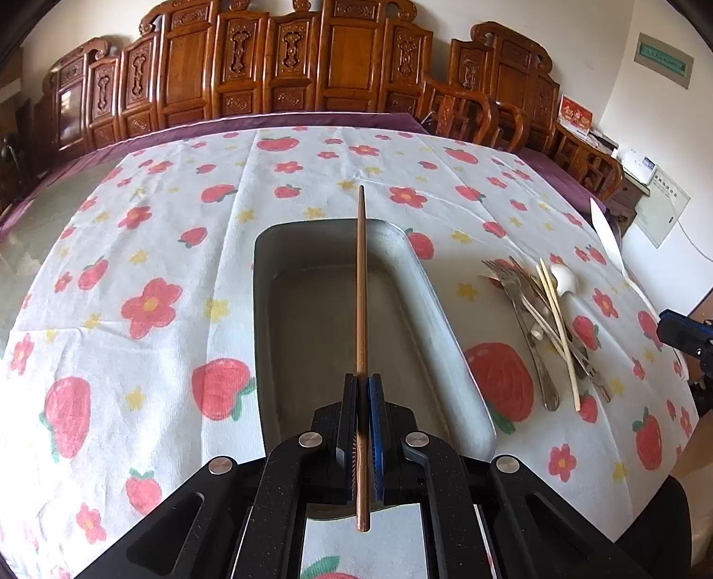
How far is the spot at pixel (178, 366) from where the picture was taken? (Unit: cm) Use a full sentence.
Looking through the camera, the spot at pixel (178, 366) is about 19.0 cm away.
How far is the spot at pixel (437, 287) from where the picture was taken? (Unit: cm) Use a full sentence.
Looking through the camera, the spot at pixel (437, 287) is about 27.8 cm away.
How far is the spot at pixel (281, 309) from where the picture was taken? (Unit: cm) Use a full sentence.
Looking through the camera, the spot at pixel (281, 309) is about 23.6 cm away.
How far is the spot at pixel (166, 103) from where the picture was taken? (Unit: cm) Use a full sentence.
Looking through the camera, the spot at pixel (166, 103) is about 86.3 cm away.
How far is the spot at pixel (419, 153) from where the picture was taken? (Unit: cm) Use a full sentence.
Looking through the camera, the spot at pixel (419, 153) is about 51.8 cm away.
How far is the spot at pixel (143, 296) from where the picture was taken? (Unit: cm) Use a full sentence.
Looking through the camera, the spot at pixel (143, 296) is about 22.8 cm away.
